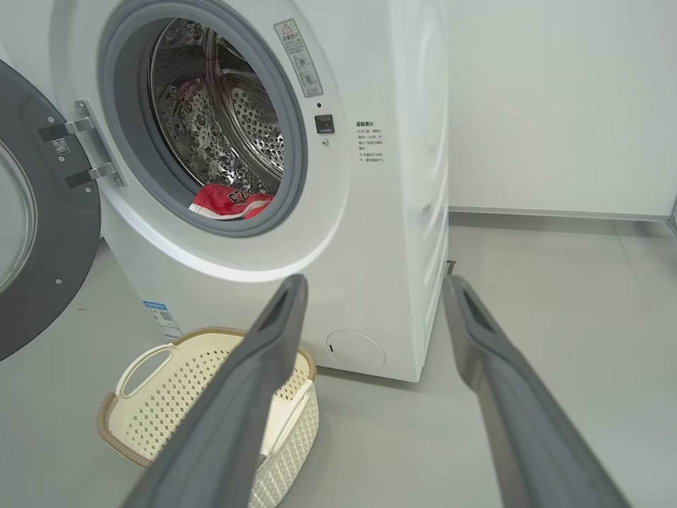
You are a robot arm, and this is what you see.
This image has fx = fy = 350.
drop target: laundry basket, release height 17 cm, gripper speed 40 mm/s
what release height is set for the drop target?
The release height is set to 17 cm.
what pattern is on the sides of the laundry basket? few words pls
small punched holes
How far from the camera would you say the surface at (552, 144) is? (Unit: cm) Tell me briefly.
87.7 cm.
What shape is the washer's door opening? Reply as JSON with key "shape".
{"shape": "round"}
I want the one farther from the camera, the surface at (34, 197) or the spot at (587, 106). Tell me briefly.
I'd go with the spot at (587, 106).
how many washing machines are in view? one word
One
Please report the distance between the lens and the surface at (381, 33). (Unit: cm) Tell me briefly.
About 34.9 cm from the camera.
